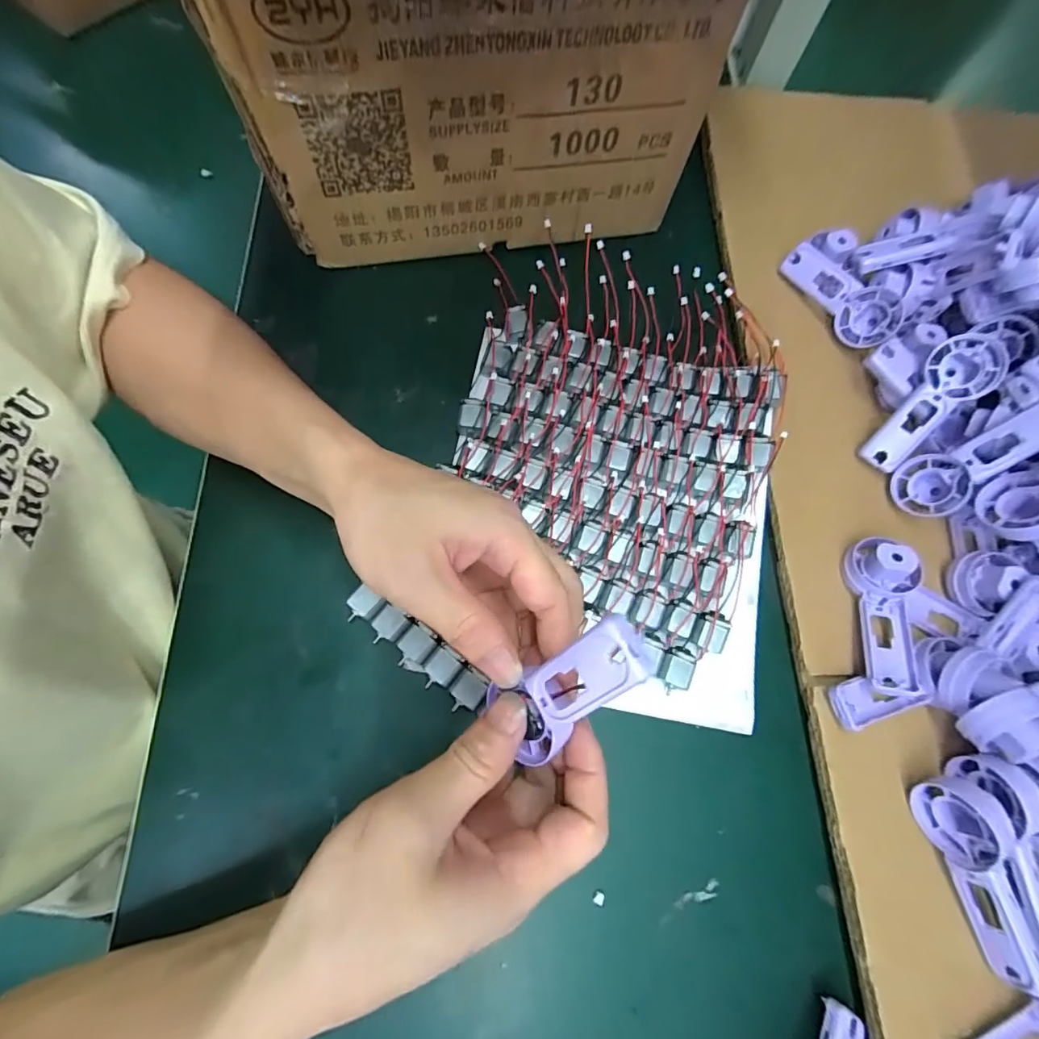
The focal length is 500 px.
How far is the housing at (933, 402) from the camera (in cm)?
32.3
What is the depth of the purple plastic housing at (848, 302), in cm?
36.9
